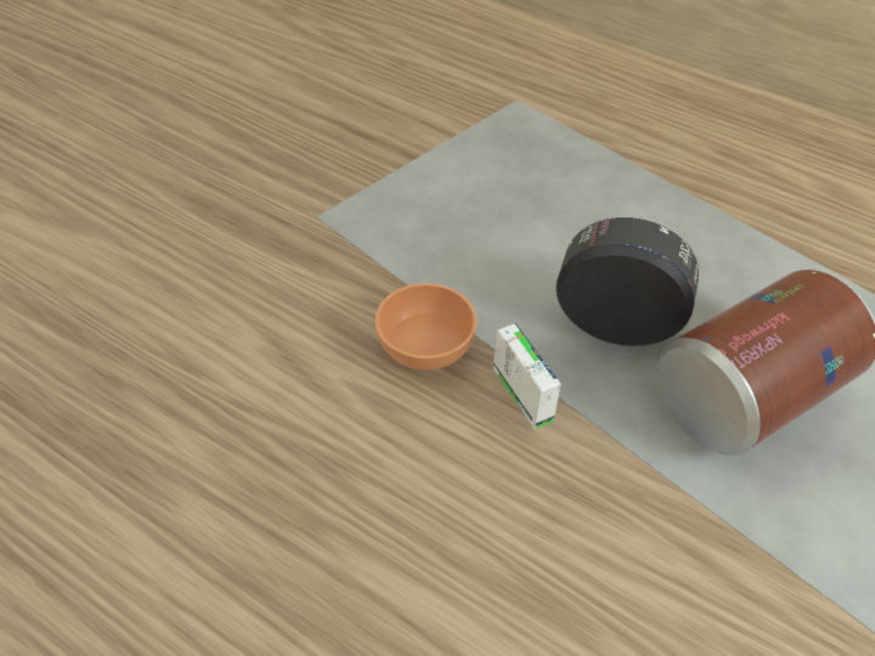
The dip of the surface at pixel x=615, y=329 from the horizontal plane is 90°.
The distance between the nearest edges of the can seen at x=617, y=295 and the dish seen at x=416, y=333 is 5cm.
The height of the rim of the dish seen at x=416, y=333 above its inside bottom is 2cm.
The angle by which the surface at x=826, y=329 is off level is 27°.
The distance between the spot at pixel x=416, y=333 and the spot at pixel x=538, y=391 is 11cm.
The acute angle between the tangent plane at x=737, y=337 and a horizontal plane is 8°.
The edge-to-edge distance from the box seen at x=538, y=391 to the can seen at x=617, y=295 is 4cm.
